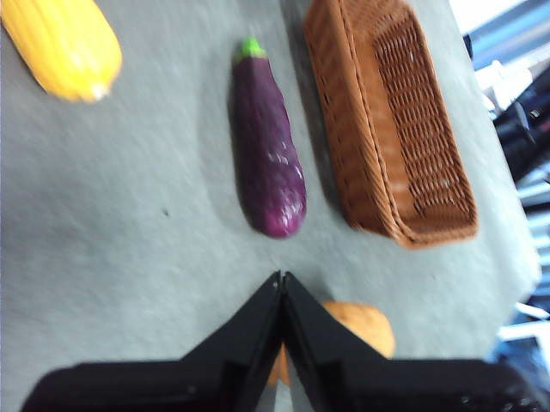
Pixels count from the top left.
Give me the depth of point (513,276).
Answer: 67.0 cm
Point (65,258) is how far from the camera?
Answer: 19.4 cm
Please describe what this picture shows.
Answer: The picture shows a dark gripper above a grey surface that holds a purple eggplant, a brown basket, a yellow item and a rounded orange-tan item.
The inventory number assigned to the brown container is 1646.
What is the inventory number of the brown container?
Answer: Number 1646.
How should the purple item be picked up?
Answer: Gently, around its middle.
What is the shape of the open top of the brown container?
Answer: The open top is roughly rectangular with rounded corners.
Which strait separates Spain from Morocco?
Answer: The Strait of Gibraltar separates Spain from Morocco.
